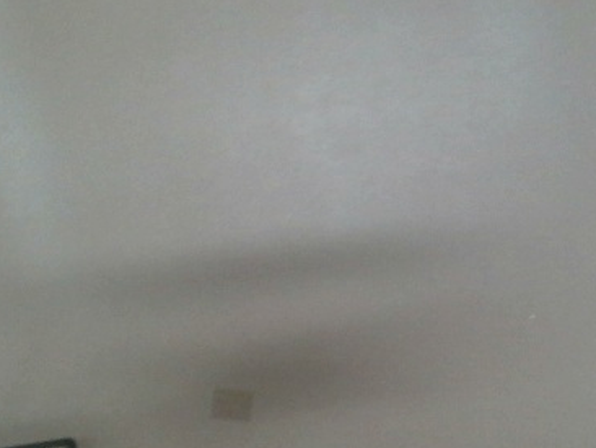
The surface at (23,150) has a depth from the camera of 468 millimeters.
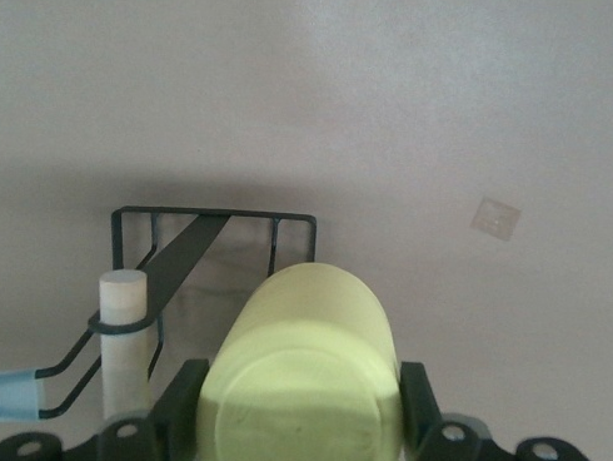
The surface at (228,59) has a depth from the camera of 299 millimeters.
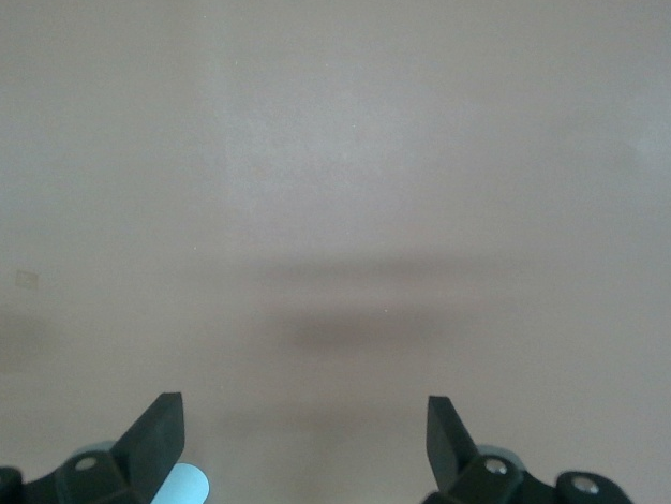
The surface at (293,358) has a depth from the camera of 579 millimeters.
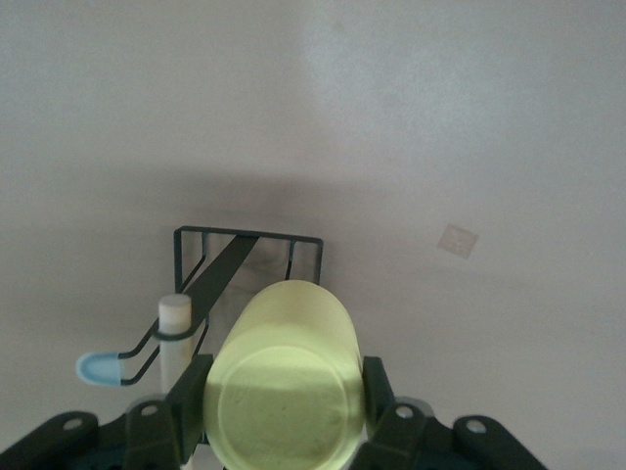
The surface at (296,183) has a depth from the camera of 321 millimeters.
